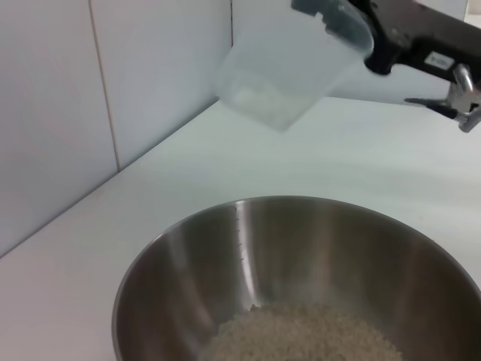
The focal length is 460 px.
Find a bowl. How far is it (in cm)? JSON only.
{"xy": [195, 256], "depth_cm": 36.0}
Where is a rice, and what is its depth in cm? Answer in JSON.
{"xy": [308, 335], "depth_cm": 35.8}
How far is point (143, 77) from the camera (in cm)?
62.5
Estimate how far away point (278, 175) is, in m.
0.59
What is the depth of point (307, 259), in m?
0.39
